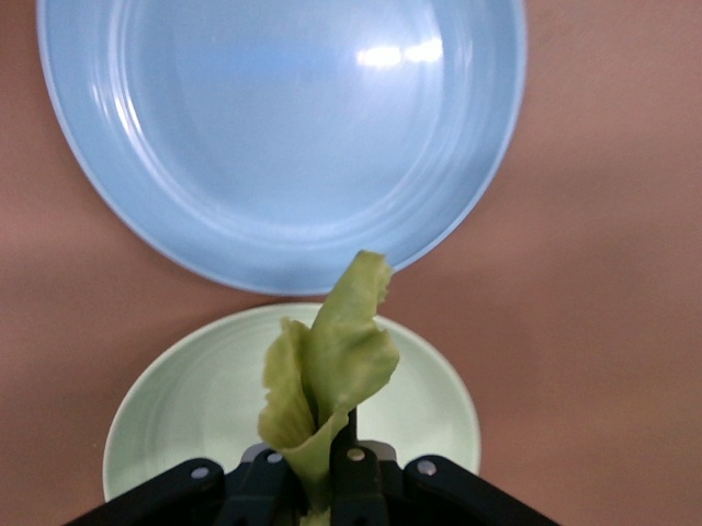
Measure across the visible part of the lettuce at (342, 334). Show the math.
Physical span ≈ 6.8 cm
Edge pixels: (286, 458), (379, 254)
Span in the image = √((379 - 286)² + (458 - 254)²) = 224 px
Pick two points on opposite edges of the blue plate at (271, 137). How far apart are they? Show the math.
Physical span ≈ 18.4 cm
Edge pixels: (71, 147), (506, 147)
Span in the image = 506 - 71 = 435 px
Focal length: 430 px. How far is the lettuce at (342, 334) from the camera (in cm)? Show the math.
Depth = focal length × physical span / span in the image = 430 × 6.8 / 224 = 13.1 cm
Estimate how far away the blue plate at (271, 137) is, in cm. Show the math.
Depth = focal length × physical span / span in the image = 430 × 18.4 / 435 = 18.2 cm
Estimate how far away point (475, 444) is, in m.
0.234
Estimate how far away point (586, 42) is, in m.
0.212
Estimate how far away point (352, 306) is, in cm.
13.4
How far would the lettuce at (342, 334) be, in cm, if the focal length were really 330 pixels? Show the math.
Depth = focal length × physical span / span in the image = 330 × 6.8 / 224 = 10.0 cm
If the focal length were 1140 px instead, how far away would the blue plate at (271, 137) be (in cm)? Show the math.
Depth = focal length × physical span / span in the image = 1140 × 18.4 / 435 = 48.2 cm
